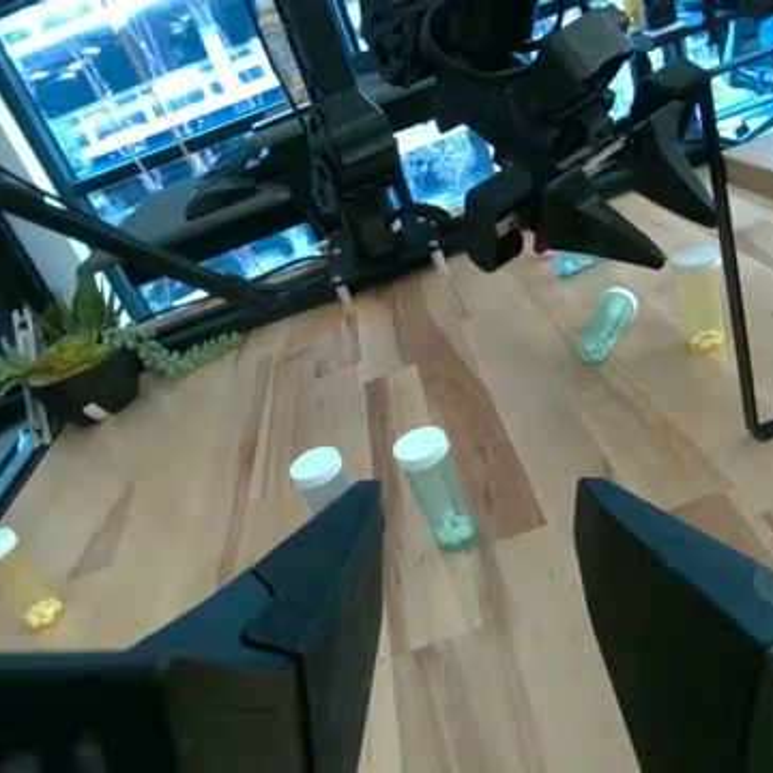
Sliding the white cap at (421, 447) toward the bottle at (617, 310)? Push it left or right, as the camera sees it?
right
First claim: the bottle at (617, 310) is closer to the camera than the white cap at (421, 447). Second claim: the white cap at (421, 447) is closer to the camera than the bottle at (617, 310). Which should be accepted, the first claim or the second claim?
the second claim
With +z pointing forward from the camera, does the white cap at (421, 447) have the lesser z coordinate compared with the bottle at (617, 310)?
yes
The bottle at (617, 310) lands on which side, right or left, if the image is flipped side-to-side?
left
